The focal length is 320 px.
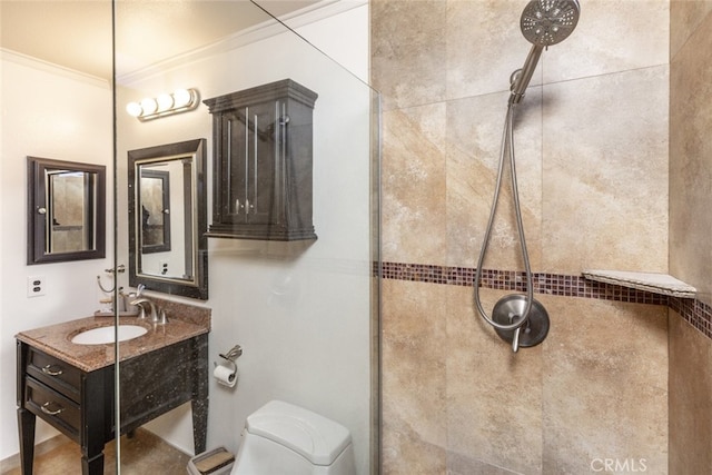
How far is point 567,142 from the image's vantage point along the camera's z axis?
103 centimetres

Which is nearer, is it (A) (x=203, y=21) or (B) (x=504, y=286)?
(A) (x=203, y=21)

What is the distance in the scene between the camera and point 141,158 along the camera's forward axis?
71 cm

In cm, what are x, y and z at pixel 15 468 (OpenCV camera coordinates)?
(-205, 139, 193)

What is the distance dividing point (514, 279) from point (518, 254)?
9 cm

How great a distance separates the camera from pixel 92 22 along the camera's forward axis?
169 centimetres

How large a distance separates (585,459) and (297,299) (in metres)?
1.07

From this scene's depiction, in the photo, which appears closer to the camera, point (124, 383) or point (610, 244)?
point (124, 383)

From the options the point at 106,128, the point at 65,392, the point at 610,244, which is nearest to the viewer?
the point at 610,244

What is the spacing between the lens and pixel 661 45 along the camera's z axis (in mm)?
932

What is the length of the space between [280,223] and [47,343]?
5.18 feet

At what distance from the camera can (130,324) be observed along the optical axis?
2.24ft

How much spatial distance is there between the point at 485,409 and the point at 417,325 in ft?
1.22

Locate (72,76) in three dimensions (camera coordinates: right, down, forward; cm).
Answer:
(-190, -108, 215)

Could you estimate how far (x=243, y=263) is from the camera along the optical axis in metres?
0.92

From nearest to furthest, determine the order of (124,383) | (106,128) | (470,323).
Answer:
(124,383), (470,323), (106,128)

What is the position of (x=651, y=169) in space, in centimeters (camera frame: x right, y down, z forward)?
(87, -20, 95)

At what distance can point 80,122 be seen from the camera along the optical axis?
7.20ft

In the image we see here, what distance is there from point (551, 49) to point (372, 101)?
65 cm

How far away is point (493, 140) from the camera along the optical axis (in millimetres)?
1130

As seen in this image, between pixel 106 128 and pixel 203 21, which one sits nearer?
pixel 203 21

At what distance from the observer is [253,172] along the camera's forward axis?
3.14ft

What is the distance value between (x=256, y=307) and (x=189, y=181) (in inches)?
15.8
